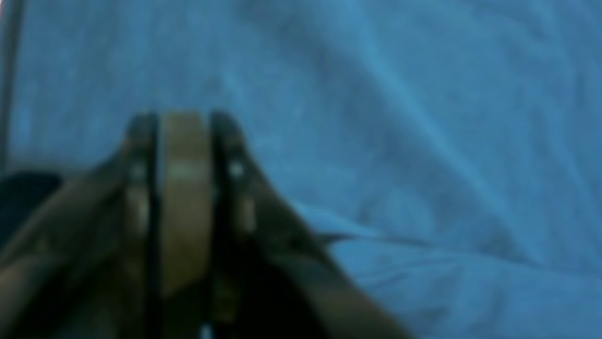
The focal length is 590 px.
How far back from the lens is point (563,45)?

Around 13.1 in

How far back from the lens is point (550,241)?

Around 11.8 in

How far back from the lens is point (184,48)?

Around 7.9 in

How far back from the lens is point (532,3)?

Around 12.7 in

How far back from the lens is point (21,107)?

Around 6.5 in

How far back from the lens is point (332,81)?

Around 9.3 in

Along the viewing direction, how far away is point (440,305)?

Around 9.9 in

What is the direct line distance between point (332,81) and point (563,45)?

Around 6.1 in

